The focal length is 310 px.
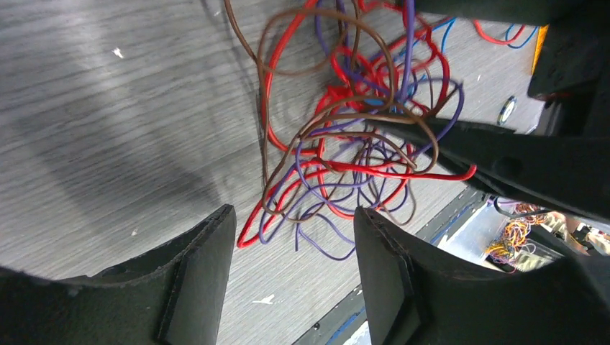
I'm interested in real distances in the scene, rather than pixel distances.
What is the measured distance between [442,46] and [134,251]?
0.233 m

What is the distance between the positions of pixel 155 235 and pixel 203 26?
9.1 centimetres

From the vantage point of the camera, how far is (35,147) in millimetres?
95

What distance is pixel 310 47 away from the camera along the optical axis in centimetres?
14.8

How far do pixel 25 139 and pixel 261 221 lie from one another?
11.4 centimetres

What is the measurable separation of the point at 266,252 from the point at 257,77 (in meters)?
0.114

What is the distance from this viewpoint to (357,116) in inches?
5.97

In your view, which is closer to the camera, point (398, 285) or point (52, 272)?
point (398, 285)

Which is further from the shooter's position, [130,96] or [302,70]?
[302,70]

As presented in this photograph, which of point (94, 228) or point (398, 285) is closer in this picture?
point (398, 285)

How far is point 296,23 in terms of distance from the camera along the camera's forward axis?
0.133 m

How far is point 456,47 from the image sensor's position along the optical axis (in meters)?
0.241

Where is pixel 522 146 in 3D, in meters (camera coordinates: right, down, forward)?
(0.075, -0.009, 0.107)

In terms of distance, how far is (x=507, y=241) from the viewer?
35.64 inches

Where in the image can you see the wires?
(345, 144)

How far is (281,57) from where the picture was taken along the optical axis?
0.140m

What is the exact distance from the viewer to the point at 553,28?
0.483 ft

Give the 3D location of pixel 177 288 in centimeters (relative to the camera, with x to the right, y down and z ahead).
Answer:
(-3.1, 2.8, 7.5)
